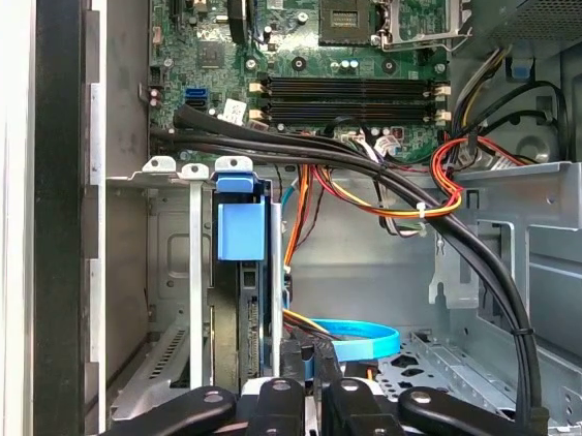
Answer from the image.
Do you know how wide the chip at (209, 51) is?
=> 2.1 cm wide.
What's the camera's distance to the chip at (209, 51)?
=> I'd estimate 32.9 cm.
